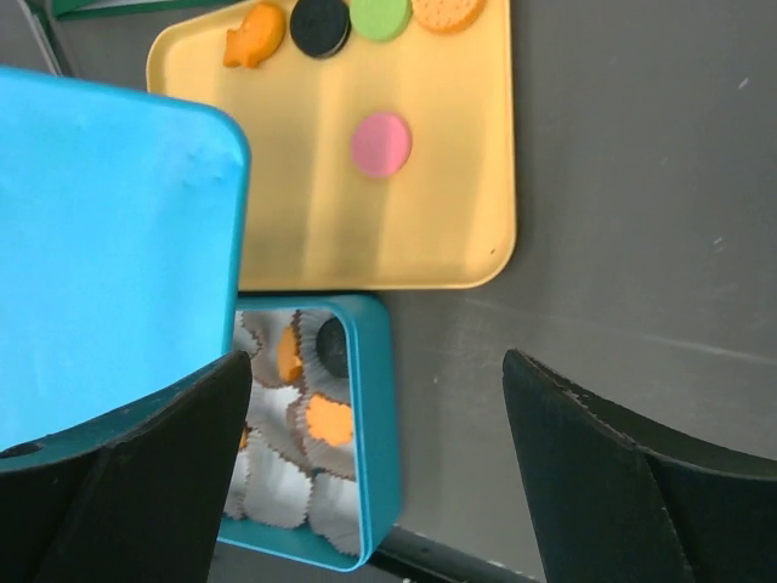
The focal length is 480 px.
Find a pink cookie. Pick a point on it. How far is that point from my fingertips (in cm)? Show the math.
Where the fingertips would meet: pixel (376, 360), depth ≈ 14.9 cm
Pink cookie: pixel (381, 142), depth ≈ 33.3 cm
Ahead = object depth − fingertip depth = 33.3 − 14.9 = 18.4 cm
Right of the fingertips ≈ -0.1 cm
Down from the fingertips ≈ -12.7 cm
Distance = √(ahead² + right² + down²) = √(18.4² + (-0.1)² + (-12.7)²) = 22.4 cm
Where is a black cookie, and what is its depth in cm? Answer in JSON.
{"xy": [319, 24], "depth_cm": 33.7}
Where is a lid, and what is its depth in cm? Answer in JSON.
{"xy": [125, 182], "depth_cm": 21.8}
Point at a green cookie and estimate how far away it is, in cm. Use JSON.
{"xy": [376, 18], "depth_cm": 32.3}
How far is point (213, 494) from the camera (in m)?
0.11
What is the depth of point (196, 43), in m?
0.40
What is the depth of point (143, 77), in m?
0.43
